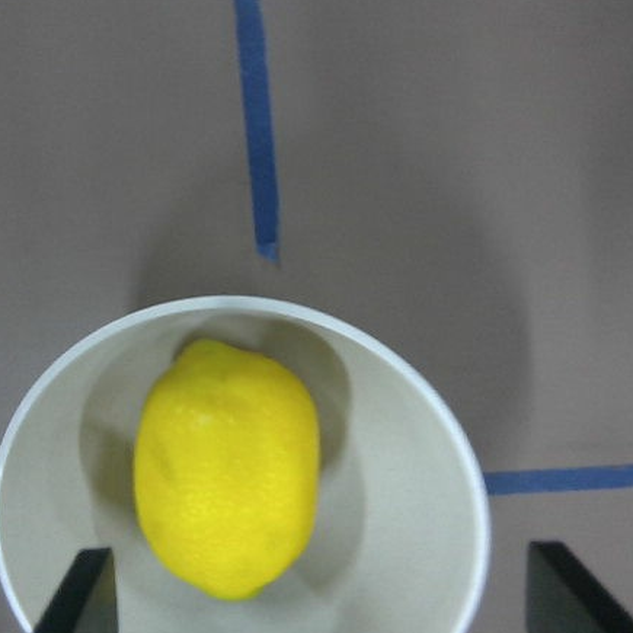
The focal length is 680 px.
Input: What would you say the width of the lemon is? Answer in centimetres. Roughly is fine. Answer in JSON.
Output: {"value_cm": 6}
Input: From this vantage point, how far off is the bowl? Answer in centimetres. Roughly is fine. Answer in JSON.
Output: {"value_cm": 24}
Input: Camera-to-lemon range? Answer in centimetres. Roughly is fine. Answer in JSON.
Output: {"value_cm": 21}
